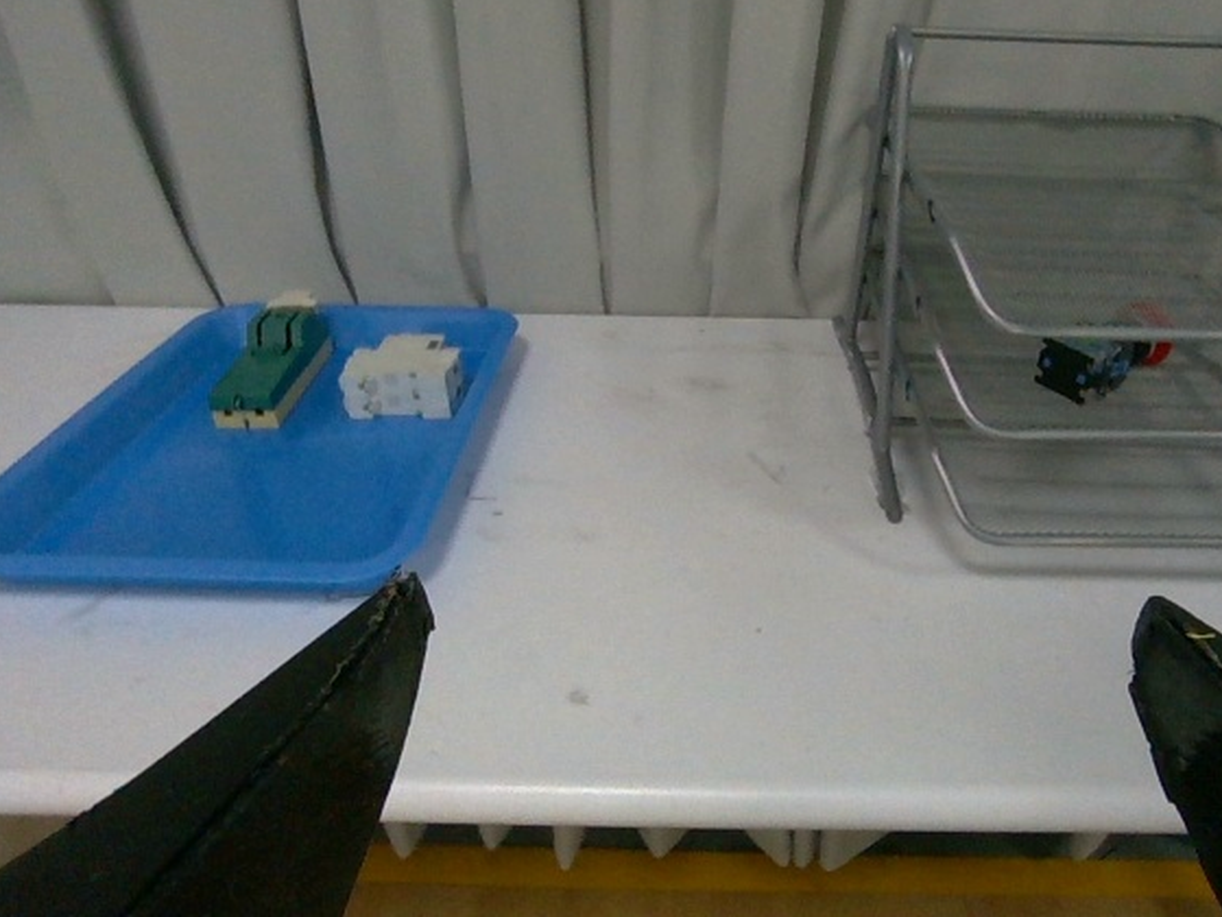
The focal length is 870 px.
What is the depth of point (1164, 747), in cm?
9.3
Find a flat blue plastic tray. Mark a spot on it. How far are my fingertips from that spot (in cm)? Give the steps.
Where the fingertips would meet: at (763, 589), depth ≈ 10.2 cm
Flat blue plastic tray: at (118, 503), depth ≈ 54.1 cm
Ahead = object depth − fingertip depth = 54.1 − 10.2 = 43.9 cm
Right of the fingertips ≈ -36.5 cm
Down from the fingertips ≈ 4.0 cm
Total distance = √(ahead² + right² + down²) = √(43.9² + (-36.5)² + 4.0²) = 57.2 cm
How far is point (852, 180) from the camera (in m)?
0.693
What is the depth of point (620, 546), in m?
0.514
